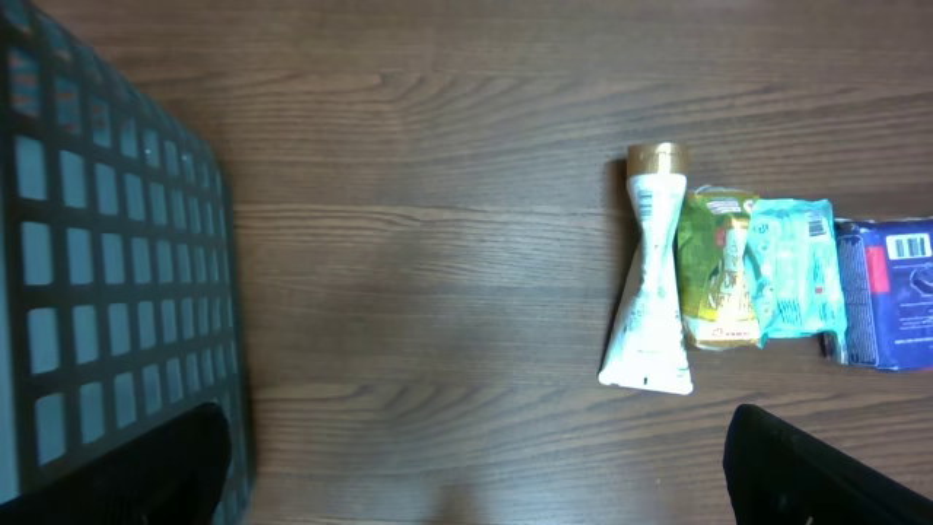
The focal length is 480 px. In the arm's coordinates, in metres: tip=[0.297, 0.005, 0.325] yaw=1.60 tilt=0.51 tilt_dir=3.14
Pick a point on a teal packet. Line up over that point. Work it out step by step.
Teal packet: at (792, 260)
Going straight down, the gripper lands at: (459, 322)
Offset right in the image ~ 0.288 m
Offset up in the image ~ 0.059 m
Image right, in the arm's axes = (cos(yaw), sin(yaw)) = (cos(1.60), sin(1.60)) = (-0.029, 1.000)
Image up, in the arm's axes = (-sin(yaw), cos(yaw)) = (-1.000, -0.029)
Move = offset right * image right + offset up * image up = 0.288 * (-0.029, 1.000) + 0.059 * (-1.000, -0.029) = (-0.067, 0.286) m
Goal = tip + move = (0.297, 0.005) + (-0.067, 0.286) = (0.230, 0.291) m
Distance to move = sqrt((-0.067)**2 + 0.286**2) = 0.294 m
Lined up already (within 0.02 m)? 0.294 >= 0.02, so no
